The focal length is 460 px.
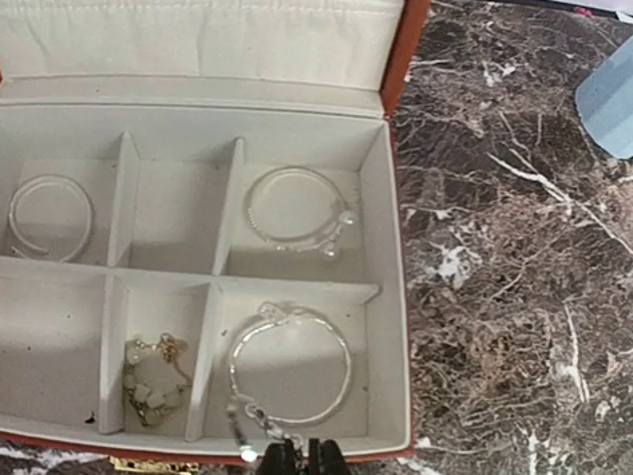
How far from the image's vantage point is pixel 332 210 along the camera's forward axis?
0.909 ft

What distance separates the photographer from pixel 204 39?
209 millimetres

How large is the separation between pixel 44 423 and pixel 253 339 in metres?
0.130

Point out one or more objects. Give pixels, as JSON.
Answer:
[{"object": "silver bracelet", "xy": [292, 361]}]

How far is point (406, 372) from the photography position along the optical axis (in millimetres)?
195

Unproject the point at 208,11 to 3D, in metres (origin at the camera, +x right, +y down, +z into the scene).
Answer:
(-0.051, -0.108, 0.196)

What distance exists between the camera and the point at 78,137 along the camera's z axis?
0.237m

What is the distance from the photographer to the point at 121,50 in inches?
8.19

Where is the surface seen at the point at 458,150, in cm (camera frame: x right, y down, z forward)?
(10.3, -6.2, 31.7)

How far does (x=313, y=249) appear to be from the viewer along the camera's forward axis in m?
0.267

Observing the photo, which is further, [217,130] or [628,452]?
[628,452]

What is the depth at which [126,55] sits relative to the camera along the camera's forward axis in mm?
212

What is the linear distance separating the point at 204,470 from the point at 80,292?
0.120 meters

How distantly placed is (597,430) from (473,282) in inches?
5.82

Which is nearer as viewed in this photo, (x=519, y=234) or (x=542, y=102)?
(x=519, y=234)

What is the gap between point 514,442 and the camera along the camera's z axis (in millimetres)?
254

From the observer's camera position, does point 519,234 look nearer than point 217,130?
No

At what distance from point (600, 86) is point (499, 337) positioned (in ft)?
0.769
